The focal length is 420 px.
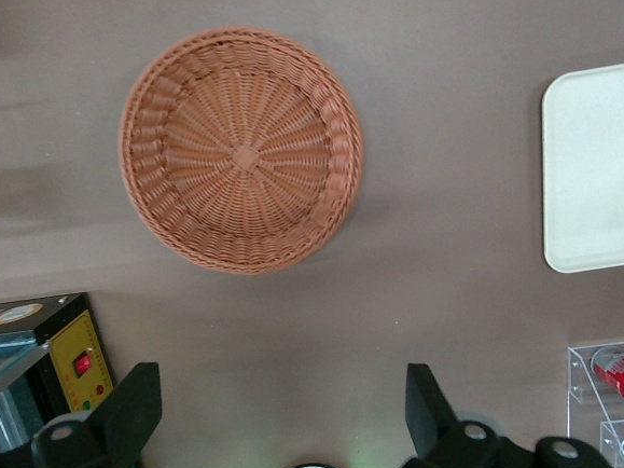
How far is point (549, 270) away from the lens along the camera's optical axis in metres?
0.586

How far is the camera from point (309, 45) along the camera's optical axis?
519mm

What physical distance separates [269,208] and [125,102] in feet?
0.703

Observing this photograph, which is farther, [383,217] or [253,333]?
[253,333]

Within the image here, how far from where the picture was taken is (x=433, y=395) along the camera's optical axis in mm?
122

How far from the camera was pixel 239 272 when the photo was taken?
0.544m

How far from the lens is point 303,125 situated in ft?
1.762

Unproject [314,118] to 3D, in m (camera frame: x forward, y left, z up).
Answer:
(0.533, -0.003, 0.148)

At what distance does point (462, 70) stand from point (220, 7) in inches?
12.20

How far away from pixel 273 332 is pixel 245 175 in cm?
24.0

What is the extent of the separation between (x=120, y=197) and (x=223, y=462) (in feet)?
1.521

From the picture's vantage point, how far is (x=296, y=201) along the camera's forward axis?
1.836 feet

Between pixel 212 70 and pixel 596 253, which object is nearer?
pixel 212 70

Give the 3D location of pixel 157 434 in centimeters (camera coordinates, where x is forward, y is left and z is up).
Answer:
(68.8, 25.4, -33.0)

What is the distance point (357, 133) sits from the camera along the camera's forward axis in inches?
19.43

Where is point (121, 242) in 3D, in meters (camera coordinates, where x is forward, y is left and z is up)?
(0.599, 0.272, -0.012)

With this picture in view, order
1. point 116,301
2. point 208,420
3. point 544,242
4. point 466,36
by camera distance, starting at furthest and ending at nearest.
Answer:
point 208,420
point 116,301
point 544,242
point 466,36

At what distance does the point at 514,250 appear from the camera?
58.0cm

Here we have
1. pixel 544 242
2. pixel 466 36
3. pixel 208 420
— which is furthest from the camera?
pixel 208 420

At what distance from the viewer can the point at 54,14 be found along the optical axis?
522 mm

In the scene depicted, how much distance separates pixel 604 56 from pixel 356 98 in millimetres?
309

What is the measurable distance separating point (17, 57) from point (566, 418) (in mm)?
943

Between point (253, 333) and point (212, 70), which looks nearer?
point (212, 70)
